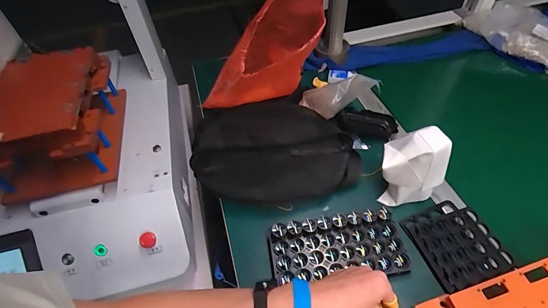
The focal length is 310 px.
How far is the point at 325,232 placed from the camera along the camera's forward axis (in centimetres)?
47.3

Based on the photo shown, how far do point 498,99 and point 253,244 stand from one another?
2.431 ft

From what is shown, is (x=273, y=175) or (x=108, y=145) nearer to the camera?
(x=273, y=175)

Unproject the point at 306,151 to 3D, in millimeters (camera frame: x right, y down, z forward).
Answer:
(59, -5, 559)

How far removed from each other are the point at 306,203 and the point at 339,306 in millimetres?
206

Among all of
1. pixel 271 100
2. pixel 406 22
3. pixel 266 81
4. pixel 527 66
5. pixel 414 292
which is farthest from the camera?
pixel 406 22

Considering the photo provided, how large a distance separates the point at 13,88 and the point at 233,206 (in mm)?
491

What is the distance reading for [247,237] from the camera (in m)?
0.52

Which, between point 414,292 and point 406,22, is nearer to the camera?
point 414,292

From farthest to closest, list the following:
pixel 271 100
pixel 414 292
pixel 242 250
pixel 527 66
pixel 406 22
pixel 406 22 → pixel 527 66 → pixel 271 100 → pixel 242 250 → pixel 414 292

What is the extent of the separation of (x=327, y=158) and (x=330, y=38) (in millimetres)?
359

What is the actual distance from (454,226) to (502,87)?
529 millimetres

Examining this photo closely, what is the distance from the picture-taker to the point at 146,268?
1.960 ft

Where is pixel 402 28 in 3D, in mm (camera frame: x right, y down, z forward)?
(363, -355, 883)

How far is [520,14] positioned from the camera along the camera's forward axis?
823mm

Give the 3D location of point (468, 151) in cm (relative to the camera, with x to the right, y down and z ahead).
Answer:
(54.7, -0.6, 87.8)

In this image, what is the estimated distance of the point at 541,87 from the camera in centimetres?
73.6

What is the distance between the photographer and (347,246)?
18.26 inches

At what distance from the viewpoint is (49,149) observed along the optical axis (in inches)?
19.16

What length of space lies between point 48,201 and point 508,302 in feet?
2.34

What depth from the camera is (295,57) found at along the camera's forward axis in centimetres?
52.3

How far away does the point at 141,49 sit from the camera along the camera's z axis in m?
0.77

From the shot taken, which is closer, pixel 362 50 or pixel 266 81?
pixel 266 81
